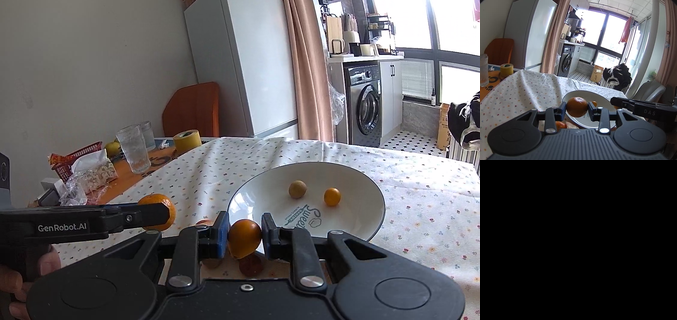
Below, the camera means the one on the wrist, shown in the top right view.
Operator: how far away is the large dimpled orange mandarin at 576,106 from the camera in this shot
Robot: roughly 13.0 cm
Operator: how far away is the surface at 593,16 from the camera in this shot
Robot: roughly 234.9 cm
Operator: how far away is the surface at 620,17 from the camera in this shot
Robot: roughly 207.7 cm
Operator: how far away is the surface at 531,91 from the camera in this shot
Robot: roughly 33.9 cm
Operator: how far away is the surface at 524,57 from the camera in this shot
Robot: roughly 83.6 cm
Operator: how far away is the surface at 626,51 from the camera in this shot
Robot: roughly 226.1 cm
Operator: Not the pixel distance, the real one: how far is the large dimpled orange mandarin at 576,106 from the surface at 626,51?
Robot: roughly 271.1 cm
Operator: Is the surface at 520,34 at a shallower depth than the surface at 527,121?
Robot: no
